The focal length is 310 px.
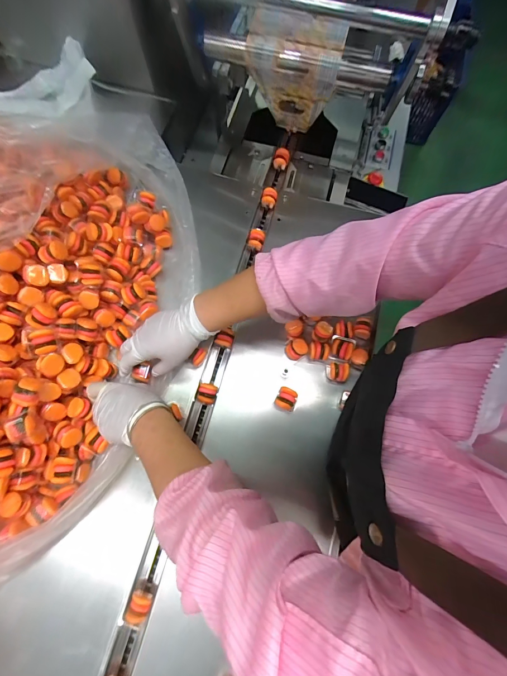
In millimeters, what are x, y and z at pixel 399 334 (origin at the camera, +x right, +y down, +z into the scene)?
(148, -3, 319)

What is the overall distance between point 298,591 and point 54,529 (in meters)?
0.33

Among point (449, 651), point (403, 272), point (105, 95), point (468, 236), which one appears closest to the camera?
point (449, 651)

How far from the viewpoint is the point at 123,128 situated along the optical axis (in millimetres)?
548

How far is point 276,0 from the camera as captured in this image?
1.342ft

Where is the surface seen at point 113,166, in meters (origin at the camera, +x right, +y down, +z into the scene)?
(-0.247, -0.302, 0.552)

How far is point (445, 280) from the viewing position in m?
0.30

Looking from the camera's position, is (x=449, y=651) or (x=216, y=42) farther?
(x=216, y=42)

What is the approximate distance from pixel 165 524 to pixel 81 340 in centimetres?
30.1

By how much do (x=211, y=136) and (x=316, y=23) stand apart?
45.7 centimetres

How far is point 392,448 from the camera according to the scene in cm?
25.9

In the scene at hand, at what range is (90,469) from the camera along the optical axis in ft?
1.52

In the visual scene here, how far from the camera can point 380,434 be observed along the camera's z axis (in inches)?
10.71

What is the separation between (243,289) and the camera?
41.6 centimetres

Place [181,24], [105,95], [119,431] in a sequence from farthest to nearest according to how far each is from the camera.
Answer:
1. [105,95]
2. [181,24]
3. [119,431]

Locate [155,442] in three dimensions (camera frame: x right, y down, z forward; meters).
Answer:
(-0.112, 0.119, 0.359)

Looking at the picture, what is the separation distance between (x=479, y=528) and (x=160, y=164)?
64.7 cm

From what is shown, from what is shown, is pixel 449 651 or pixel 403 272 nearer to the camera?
pixel 449 651

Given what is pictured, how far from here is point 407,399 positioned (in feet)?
0.93

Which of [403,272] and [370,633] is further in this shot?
[403,272]

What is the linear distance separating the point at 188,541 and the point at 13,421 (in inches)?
11.60

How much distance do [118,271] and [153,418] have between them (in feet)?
0.85

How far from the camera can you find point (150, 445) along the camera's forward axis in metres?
0.36
